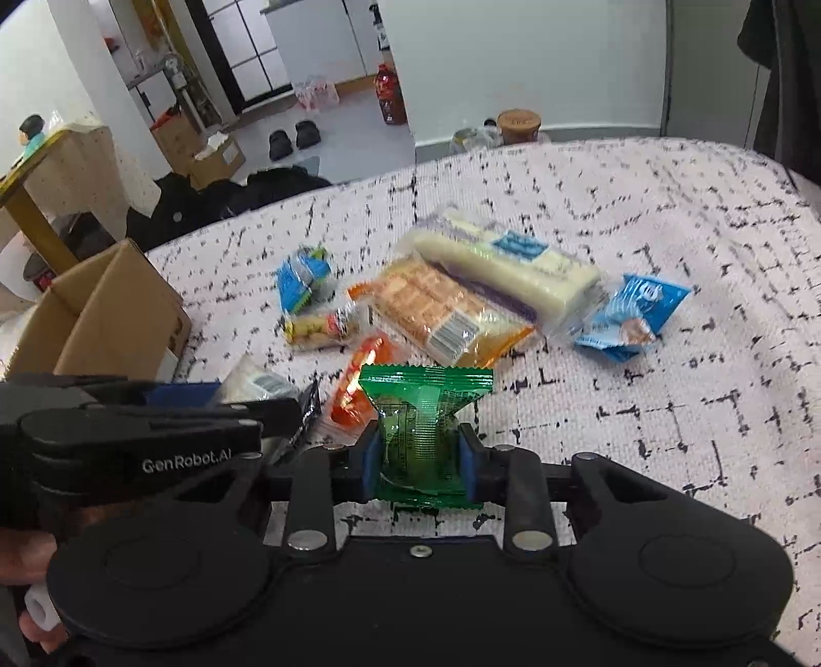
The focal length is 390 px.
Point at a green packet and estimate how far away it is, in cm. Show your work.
Position in the image: (417, 401)
Opposite edges: (421, 506), (426, 366)
Size in the image = √((426 − 421)² + (506 − 366)²) = 140 px
Actual size ≈ 5.1 cm
Distance = focal length × actual size ÷ size in the image = 390 × 5.1 ÷ 140 = 14.2 cm
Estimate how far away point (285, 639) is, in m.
0.04
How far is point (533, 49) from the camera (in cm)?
92.3
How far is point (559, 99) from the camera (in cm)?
105.4
